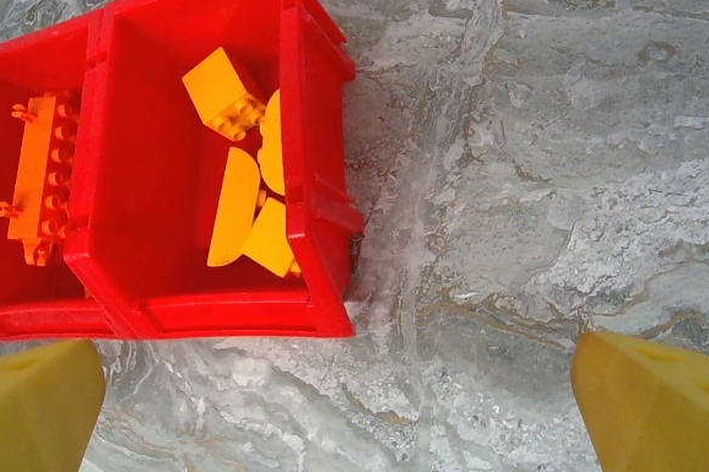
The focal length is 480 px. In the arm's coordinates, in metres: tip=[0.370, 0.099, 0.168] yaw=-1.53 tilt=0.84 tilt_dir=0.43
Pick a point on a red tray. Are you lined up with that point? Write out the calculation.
Red tray: at (130, 278)
Going straight down, the gripper lands at: (462, 343)
Offset right in the image ≈ -0.152 m
Offset up in the image ≈ 0.033 m
Image right, in the arm's axes = (cos(yaw), sin(yaw)) = (cos(-1.53), sin(-1.53)) = (0.041, -0.999)
Image up, in the arm's axes = (-sin(yaw), cos(yaw)) = (0.999, 0.041)
Move = offset right × image right + offset up × image up = -0.152 × (0.041, -0.999) + 0.033 × (0.999, 0.041) = (0.027, 0.153) m
New position = tip + move = (0.370, 0.099) + (0.027, 0.153) = (0.397, 0.252) m
Distance to move = √(0.027² + 0.153²) = 0.155 m
Lined up (within 0.02 m)? 0.155 ≥ 0.02, so no
